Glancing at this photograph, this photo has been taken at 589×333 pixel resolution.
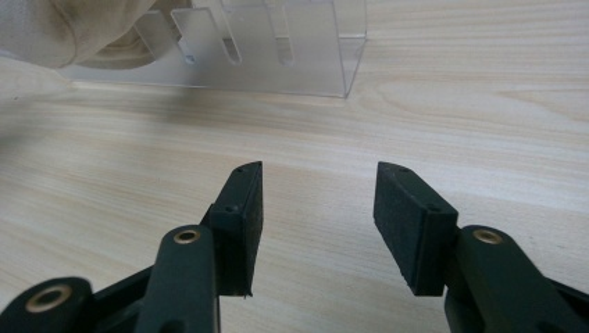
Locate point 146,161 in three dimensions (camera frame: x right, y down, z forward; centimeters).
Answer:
(-10.7, -0.3, 21.8)

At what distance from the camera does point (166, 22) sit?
0.650 ft

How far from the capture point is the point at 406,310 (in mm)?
127

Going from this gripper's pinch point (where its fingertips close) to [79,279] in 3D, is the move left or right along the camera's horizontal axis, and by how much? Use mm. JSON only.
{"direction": "left", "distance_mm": 50}

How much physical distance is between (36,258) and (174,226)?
0.323 feet

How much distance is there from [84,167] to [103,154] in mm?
17

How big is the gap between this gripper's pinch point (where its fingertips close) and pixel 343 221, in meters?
0.051

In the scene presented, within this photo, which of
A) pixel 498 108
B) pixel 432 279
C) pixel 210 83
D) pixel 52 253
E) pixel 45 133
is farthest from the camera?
pixel 45 133

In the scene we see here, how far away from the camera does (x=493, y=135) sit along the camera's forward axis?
16.1 centimetres

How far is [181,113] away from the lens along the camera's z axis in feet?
0.781

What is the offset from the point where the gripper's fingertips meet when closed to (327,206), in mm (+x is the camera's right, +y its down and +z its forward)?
(9, 15, 50)

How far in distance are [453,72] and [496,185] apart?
8.2 cm

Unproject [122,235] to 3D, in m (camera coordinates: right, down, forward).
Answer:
(-0.106, 0.043, 0.187)

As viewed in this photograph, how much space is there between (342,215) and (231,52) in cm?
13.2

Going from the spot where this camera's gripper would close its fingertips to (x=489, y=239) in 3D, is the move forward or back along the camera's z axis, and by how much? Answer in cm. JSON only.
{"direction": "back", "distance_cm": 4.4}

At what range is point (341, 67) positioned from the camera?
0.605 feet

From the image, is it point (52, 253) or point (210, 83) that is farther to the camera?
point (210, 83)

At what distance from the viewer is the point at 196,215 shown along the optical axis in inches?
7.09

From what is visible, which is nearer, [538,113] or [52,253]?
[538,113]

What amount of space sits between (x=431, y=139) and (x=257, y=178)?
118 millimetres

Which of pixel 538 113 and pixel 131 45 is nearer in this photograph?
pixel 538 113

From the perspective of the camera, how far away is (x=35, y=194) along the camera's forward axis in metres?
0.229

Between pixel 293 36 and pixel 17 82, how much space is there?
14.26 inches

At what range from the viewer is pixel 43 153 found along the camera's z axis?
0.256 metres

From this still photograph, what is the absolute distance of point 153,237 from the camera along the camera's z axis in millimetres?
180

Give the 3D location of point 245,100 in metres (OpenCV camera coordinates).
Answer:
(-0.037, -0.049, 0.227)

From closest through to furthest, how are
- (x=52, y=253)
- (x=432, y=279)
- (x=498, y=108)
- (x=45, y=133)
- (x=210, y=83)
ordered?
1. (x=432, y=279)
2. (x=498, y=108)
3. (x=52, y=253)
4. (x=210, y=83)
5. (x=45, y=133)
